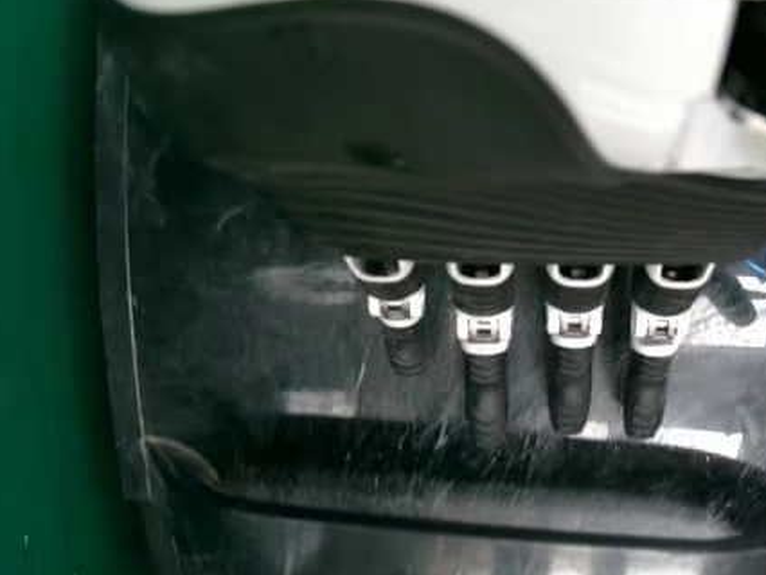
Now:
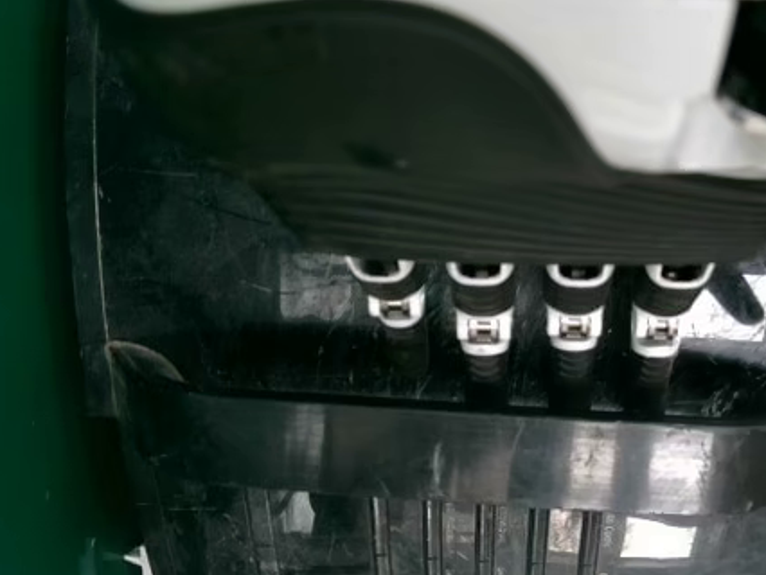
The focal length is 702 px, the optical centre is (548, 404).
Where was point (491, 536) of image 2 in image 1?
out of view
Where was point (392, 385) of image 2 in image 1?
[409, 495]
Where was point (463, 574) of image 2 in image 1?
out of view
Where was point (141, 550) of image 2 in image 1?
out of view
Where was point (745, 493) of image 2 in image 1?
out of view
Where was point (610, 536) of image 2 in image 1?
out of view
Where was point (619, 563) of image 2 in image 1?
out of view
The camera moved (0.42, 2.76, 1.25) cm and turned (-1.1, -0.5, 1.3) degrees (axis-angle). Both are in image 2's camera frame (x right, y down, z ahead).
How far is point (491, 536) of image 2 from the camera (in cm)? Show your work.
In image 1: out of view, so can't triangulate
Depth ≈ 20.5 cm
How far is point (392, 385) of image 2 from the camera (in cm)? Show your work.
In image 1: (409, 495)
Lens distortion: small
Without the rotation = (409, 495) rotated by (1.1, 0.5, -1.3) degrees = (418, 484)
Shift in y = 484 − 385 = 99 px
Pixels from centre = 484 − 404 = 80 px
Depth = (focal length × move down − pixels from centre × move ahead) ÷ shift = (702 × 2.76 − 80 × 1.25) ÷ 99 = (1937.52 − 100) ÷ 99 = 1837.52 ÷ 99 = 18.6 cm
